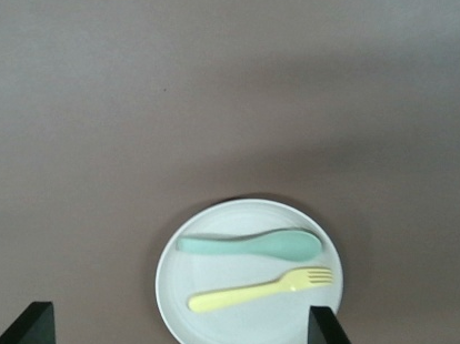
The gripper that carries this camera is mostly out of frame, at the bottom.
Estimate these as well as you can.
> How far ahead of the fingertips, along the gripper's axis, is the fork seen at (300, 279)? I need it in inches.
11.9 in along the approach axis.
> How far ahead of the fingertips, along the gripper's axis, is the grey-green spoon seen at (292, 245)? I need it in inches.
11.5 in along the approach axis.
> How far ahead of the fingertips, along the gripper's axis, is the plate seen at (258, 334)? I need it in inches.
12.4 in along the approach axis.
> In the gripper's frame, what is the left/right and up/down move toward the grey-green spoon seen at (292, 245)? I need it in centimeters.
Shift 9.9 cm right and 4.6 cm down.
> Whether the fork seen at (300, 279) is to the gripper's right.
yes
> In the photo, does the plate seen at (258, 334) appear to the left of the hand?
no
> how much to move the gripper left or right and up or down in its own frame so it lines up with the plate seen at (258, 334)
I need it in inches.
You'd move 2.6 in right and 6.2 in down.
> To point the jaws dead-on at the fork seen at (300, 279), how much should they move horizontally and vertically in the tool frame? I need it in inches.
The gripper should go 4.4 in right and 3.4 in down.
